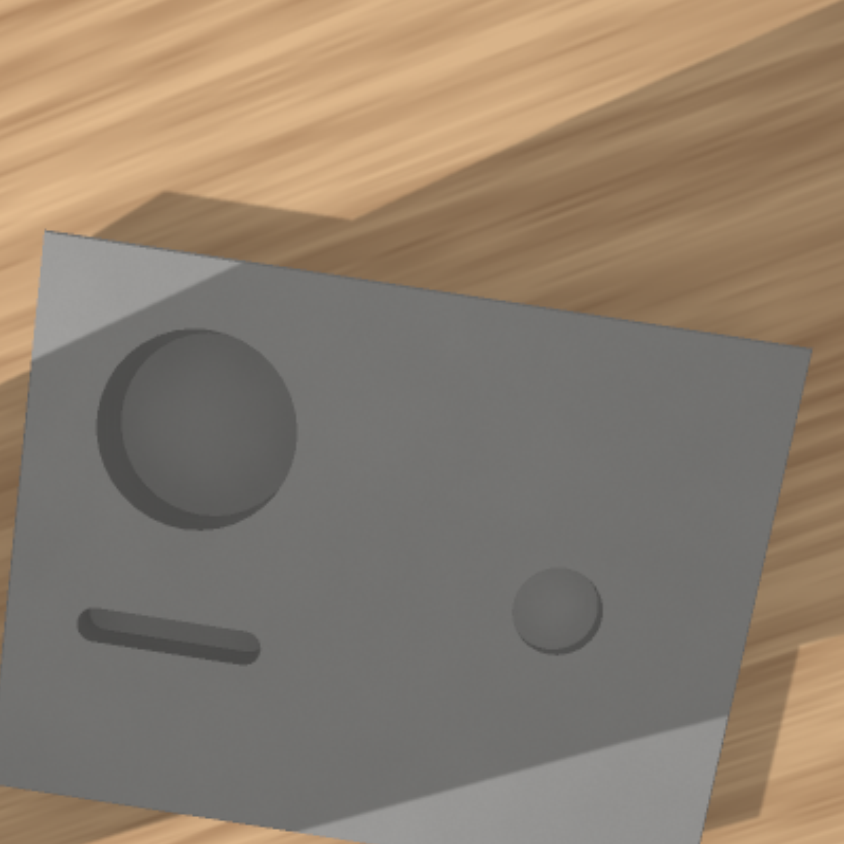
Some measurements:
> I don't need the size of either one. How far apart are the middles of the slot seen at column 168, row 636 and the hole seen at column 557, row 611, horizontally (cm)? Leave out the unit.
7.4
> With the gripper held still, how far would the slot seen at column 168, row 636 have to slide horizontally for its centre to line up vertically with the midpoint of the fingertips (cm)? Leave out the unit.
5.0
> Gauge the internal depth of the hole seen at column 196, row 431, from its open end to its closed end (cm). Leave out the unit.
1.6
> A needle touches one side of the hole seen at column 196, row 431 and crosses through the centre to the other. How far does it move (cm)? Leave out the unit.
3.7
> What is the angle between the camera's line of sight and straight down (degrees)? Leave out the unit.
5
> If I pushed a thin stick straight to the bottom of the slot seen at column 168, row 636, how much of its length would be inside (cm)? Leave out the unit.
0.8
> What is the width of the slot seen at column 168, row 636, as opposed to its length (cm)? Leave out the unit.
0.7
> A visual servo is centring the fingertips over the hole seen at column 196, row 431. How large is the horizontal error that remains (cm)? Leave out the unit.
4.4
